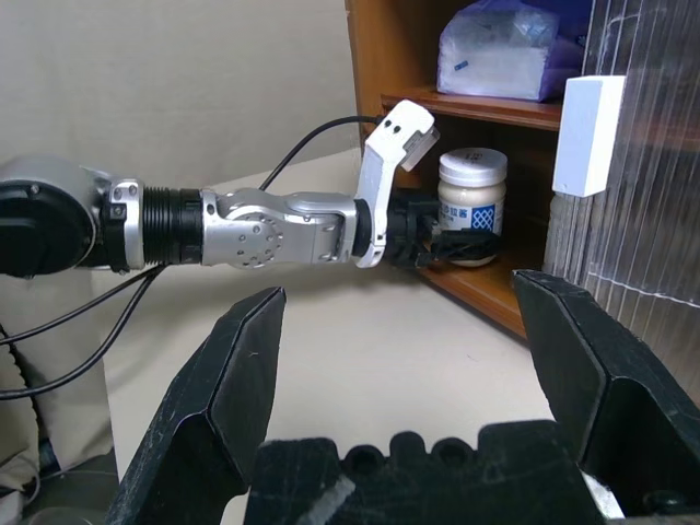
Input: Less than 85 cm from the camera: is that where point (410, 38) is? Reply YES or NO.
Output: YES
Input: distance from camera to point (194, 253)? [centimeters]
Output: 29.4
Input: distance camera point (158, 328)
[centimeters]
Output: 35.9
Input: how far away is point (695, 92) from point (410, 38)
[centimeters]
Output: 25.0
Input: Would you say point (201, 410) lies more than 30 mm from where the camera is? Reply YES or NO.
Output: YES
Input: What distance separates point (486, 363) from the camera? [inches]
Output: 11.9
